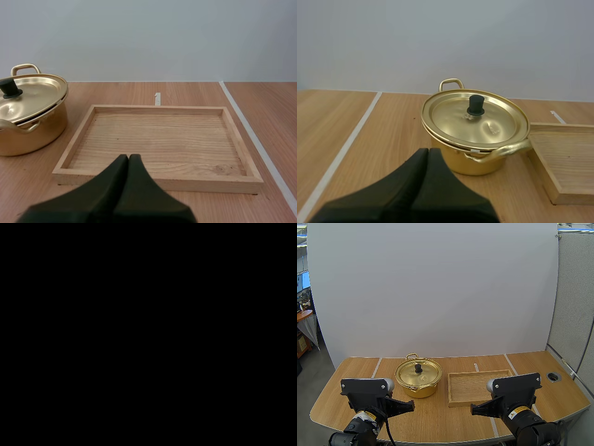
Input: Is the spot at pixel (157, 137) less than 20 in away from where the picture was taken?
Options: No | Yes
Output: Yes
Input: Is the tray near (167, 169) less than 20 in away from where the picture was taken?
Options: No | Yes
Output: Yes
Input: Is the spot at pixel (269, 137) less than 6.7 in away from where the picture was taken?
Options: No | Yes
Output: No
